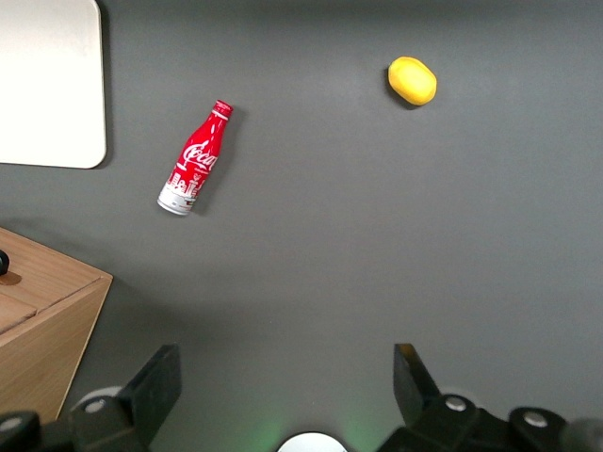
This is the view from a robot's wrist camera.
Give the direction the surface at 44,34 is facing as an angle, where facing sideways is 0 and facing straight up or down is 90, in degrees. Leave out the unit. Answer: 90
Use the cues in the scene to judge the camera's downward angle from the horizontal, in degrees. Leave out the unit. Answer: 79
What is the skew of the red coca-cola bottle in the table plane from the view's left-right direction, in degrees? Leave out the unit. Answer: 59
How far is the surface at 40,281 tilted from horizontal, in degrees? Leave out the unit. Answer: 90
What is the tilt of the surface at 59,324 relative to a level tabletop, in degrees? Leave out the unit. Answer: 88
